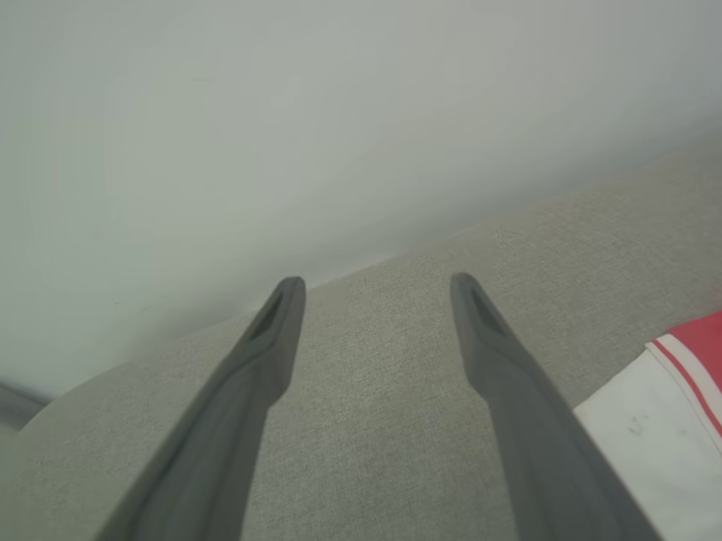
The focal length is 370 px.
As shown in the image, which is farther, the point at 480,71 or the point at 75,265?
the point at 75,265

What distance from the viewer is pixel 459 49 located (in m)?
0.385

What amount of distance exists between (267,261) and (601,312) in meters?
0.427

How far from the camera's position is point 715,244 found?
264mm

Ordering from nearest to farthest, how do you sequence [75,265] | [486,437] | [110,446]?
[486,437]
[110,446]
[75,265]

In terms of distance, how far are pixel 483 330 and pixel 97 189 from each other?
0.495m

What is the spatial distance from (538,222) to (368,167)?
22.1 centimetres

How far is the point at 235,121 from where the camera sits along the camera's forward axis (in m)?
0.405

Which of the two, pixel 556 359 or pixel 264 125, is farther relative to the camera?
pixel 264 125

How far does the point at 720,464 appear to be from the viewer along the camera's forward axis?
0.173 meters

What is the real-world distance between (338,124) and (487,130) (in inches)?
7.57

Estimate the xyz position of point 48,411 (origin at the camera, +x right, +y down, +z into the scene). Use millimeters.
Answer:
(-311, 141, 380)

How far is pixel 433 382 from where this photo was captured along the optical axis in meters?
0.258

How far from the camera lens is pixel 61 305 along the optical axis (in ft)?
1.767

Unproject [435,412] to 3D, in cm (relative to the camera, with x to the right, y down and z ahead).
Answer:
(4.9, 9.4, 24.2)

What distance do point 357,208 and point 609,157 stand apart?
38.9cm

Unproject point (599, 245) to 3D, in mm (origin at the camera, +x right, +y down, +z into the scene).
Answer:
(208, -22, 301)

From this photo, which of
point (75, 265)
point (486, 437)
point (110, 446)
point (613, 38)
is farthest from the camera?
point (75, 265)

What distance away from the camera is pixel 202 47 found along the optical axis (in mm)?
354

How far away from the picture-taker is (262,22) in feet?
1.137

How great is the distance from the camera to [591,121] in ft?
1.534

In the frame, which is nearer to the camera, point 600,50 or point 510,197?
point 600,50

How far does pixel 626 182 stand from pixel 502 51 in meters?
0.201
